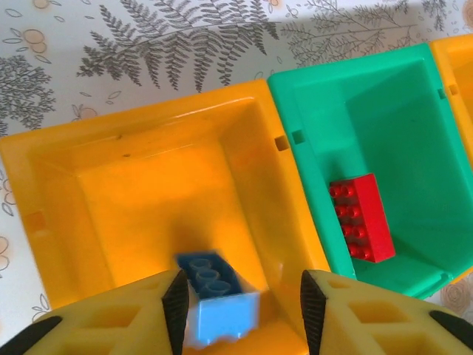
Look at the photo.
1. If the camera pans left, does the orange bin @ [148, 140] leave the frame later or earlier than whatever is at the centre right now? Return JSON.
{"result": "later"}
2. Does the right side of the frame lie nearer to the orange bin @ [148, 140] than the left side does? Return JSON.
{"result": "no"}
